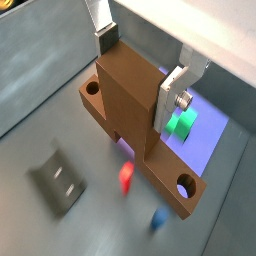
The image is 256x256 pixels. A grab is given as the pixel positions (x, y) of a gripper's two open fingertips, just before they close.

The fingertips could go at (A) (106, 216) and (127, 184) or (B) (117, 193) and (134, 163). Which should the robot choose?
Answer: B

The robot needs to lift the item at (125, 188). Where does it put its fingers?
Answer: [[118, 172], [134, 184]]

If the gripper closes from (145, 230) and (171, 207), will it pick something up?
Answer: Yes

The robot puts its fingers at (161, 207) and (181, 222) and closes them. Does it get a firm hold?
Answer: No

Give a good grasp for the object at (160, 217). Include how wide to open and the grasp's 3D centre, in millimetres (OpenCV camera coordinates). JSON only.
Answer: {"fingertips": [[151, 207], [165, 231]], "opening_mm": 42, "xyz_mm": [65, 134, 304]}

